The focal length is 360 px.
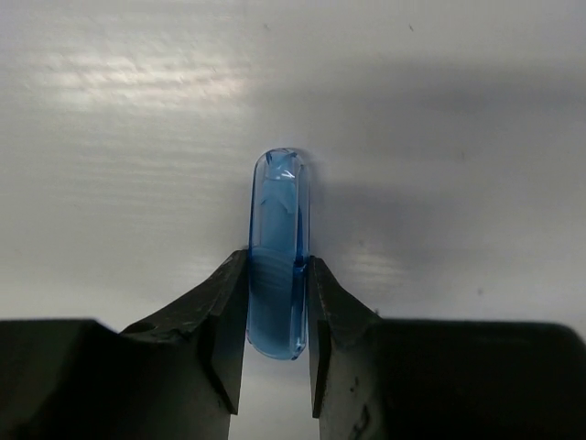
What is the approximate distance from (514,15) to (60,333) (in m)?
0.161

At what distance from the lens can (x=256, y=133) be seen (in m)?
0.136

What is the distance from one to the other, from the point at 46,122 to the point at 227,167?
0.069 meters

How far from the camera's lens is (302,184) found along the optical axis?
13.7 centimetres

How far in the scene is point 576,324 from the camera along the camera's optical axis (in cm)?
16.5

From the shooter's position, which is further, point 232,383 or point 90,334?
point 232,383

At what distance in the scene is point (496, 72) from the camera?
132 mm

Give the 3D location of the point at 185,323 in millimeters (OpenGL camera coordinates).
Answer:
(-23, -22, -78)

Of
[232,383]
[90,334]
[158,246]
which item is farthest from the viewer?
[158,246]

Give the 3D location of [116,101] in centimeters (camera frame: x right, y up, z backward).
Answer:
(-6.5, 4.5, -13.1)

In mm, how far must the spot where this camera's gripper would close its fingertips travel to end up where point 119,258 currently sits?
67

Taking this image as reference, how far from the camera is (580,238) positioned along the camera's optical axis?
0.153 meters

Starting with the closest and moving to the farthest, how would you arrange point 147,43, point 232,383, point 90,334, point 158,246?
point 90,334 < point 232,383 < point 147,43 < point 158,246

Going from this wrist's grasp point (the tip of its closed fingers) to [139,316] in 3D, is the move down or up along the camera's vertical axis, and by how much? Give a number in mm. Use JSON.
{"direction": "down", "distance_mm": 25}

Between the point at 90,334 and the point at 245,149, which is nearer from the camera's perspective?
the point at 90,334

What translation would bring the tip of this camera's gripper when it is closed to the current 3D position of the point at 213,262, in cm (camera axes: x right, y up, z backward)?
(-2.7, 0.0, -0.2)

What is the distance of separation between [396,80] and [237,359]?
11.2 cm

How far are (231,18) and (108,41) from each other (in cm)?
4.4

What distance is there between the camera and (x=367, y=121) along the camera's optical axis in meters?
0.136

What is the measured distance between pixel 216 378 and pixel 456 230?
0.114 m

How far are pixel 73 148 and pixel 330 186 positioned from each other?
0.327 feet

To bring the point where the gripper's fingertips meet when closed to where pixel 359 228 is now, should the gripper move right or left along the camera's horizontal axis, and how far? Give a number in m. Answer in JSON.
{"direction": "right", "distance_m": 0.033}

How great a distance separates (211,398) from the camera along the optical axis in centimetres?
7.8

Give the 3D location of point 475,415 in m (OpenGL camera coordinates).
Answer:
(0.015, -0.016, -0.029)

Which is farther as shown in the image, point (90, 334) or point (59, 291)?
point (59, 291)

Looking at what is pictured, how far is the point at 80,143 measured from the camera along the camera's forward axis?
0.135m

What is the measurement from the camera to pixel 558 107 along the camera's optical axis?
136 mm
